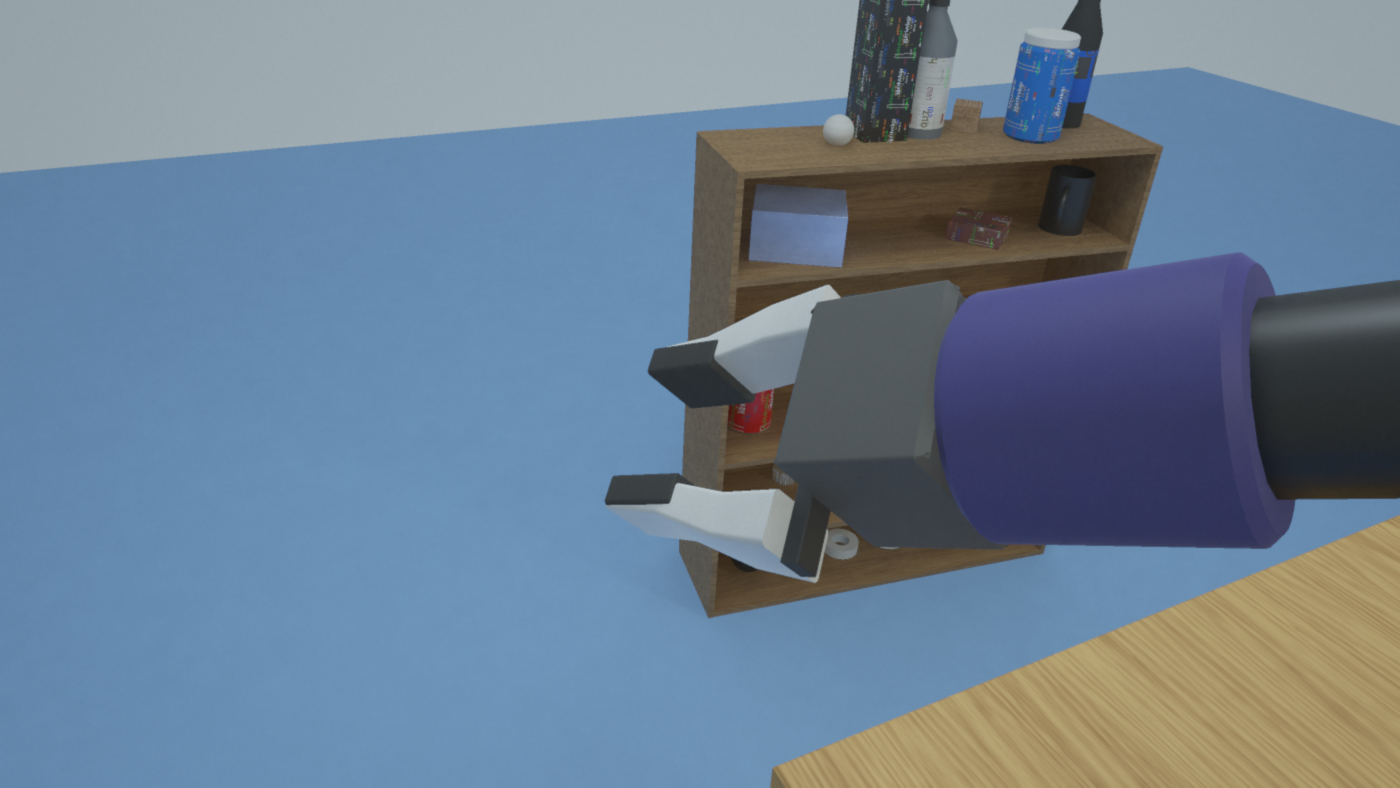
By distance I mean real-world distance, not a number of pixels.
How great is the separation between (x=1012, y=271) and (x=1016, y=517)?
1.569 m

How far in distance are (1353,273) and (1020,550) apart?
6.755ft

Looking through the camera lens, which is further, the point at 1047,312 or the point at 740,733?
the point at 740,733

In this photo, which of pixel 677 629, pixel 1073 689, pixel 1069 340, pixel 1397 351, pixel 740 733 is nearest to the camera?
pixel 1397 351

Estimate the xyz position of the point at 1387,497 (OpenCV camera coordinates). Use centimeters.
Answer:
(13.9, 2.1, 19.6)

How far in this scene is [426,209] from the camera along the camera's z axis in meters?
3.220

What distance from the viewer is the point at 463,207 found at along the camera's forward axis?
3250 millimetres

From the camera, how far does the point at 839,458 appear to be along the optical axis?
0.242 meters

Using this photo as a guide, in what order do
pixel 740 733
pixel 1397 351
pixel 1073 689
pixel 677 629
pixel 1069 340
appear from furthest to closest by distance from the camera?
pixel 677 629 > pixel 740 733 > pixel 1073 689 > pixel 1069 340 > pixel 1397 351

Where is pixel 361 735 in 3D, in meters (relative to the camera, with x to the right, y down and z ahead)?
(-0.496, 0.500, 1.425)

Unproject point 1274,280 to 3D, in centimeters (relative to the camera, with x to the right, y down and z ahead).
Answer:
(178.6, -35.3, 302.3)

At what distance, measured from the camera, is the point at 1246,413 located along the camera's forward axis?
0.192 m

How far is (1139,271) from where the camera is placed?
22.1 centimetres

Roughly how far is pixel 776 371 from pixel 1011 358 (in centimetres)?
10.7

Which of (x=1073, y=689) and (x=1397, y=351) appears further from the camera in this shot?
(x=1073, y=689)

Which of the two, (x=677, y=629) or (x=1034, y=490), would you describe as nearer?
(x=1034, y=490)

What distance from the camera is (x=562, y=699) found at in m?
1.498

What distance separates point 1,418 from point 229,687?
41.31 inches

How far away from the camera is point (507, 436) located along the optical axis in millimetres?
2104

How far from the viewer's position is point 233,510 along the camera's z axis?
1.851 m

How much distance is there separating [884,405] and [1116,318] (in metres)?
0.058

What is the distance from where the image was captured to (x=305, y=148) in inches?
145.80

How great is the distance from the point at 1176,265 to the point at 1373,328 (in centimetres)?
4.1
